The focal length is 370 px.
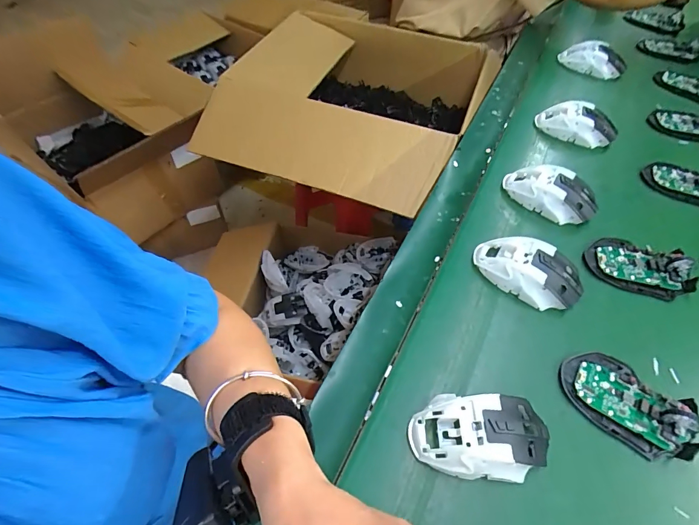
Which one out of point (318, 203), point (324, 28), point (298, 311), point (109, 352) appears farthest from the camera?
point (318, 203)

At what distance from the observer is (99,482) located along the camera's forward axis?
8.71 inches

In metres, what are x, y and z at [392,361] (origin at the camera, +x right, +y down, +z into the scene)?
(0.044, 0.100, 0.375)

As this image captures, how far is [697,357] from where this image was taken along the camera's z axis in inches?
14.94

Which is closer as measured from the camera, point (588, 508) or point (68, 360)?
point (68, 360)

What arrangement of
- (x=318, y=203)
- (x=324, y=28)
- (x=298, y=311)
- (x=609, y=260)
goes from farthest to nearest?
1. (x=318, y=203)
2. (x=324, y=28)
3. (x=298, y=311)
4. (x=609, y=260)

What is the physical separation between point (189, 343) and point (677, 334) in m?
0.48

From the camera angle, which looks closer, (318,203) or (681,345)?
(681,345)

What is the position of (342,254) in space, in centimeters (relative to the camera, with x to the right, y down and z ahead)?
(-1.8, -1.9, 94.4)

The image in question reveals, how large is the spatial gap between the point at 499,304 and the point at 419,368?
0.395 ft

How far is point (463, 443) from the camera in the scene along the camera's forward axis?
30.4 cm

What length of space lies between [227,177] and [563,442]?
4.763 ft

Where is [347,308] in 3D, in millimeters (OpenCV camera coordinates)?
(-4, 94, 756)

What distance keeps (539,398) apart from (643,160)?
44.6 centimetres

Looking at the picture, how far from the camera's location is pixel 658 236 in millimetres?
472

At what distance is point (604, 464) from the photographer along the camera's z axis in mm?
325

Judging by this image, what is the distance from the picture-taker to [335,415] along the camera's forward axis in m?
0.34

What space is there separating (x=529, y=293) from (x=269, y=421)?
0.31 metres

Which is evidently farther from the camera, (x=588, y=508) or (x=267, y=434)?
(x=588, y=508)

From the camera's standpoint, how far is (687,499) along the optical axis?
0.31m

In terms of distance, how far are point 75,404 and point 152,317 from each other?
0.06 metres

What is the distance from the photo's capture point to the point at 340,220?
4.866ft

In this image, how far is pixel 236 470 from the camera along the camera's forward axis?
8.51 inches
